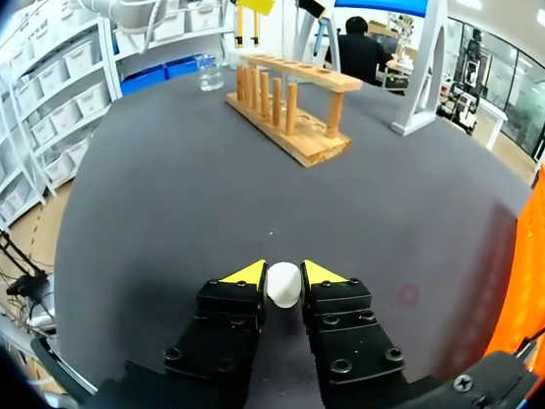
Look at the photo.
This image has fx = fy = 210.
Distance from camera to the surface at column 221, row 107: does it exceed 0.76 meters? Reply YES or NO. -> NO
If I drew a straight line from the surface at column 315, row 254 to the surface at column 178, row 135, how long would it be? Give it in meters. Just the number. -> 0.250
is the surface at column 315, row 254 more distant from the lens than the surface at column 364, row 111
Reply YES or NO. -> NO
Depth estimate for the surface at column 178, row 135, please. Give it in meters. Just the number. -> 0.270
